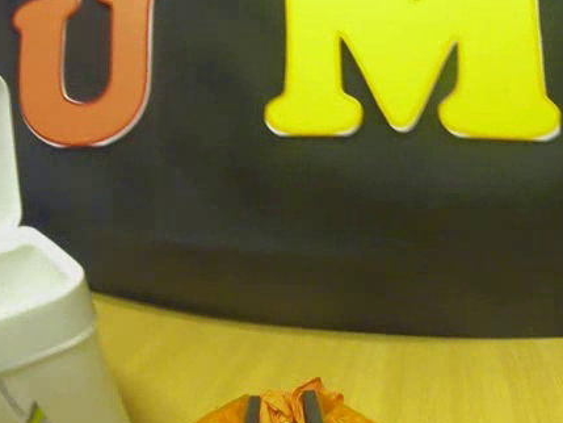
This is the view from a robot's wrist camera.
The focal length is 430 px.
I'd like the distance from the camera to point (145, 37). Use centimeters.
57.0

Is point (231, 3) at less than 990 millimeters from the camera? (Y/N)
Y

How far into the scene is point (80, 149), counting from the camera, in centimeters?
65.7

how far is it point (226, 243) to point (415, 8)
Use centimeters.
47.0

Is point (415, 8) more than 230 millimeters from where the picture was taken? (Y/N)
Y

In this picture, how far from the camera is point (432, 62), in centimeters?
47.8

